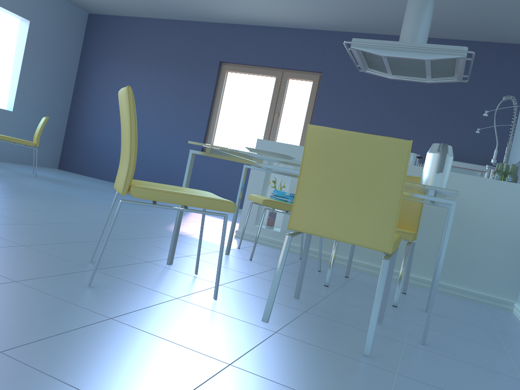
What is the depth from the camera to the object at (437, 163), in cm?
207.9
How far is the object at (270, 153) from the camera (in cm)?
206.6
